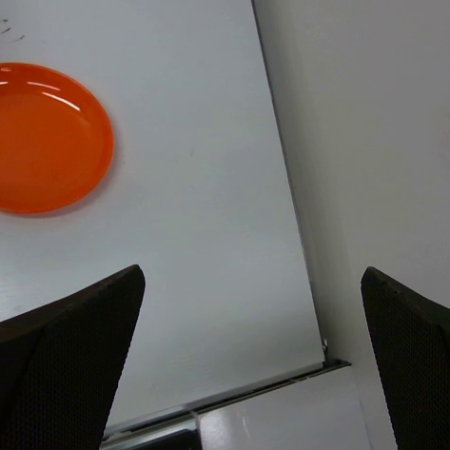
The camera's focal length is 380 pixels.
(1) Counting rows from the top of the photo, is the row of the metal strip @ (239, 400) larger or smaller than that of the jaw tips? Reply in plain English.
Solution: The row number is larger for the metal strip @ (239, 400).
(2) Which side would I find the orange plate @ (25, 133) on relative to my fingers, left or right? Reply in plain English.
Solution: Hmm, left.
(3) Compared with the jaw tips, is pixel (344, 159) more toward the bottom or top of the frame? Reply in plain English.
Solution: Pixel (344, 159) is closer to the top edge than the jaw tips.
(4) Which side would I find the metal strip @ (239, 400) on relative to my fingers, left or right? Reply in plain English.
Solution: Hmm, left.
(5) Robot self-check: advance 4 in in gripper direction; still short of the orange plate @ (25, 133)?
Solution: yes
